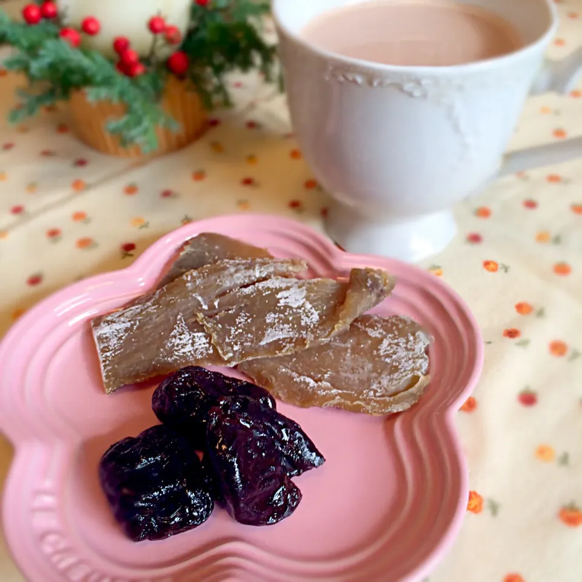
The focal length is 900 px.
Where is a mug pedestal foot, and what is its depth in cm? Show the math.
Position in the image: (391, 234)
Opposite edges: (325, 229), (451, 237)
Size in pixels = √((451 − 325)² + (237 − 229)²) = 126 px
Physical size ≈ 5.2 cm
Distance = focal length × physical size / size in pixels = 900 × 5.2 / 126 = 37.1 cm
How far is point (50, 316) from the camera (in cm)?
33.5
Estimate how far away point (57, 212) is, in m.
0.398
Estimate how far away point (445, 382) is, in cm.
31.5
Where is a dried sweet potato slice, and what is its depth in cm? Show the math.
Position in the image: (173, 321)
Opposite edges: (102, 366), (300, 260)
Size in pixels = √((300 − 102)² + (366 − 260)²) = 225 px
Physical size ≈ 8.2 cm
Distance = focal length × physical size / size in pixels = 900 × 8.2 / 225 = 32.8 cm
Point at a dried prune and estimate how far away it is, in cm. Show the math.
Position in the image: (257, 461)
Opposite edges: (233, 396), (279, 520)
Size in pixels = √((279 − 233)² + (520 − 396)²) = 132 px
Physical size ≈ 4.2 cm
Distance = focal length × physical size / size in pixels = 900 × 4.2 / 132 = 28.6 cm
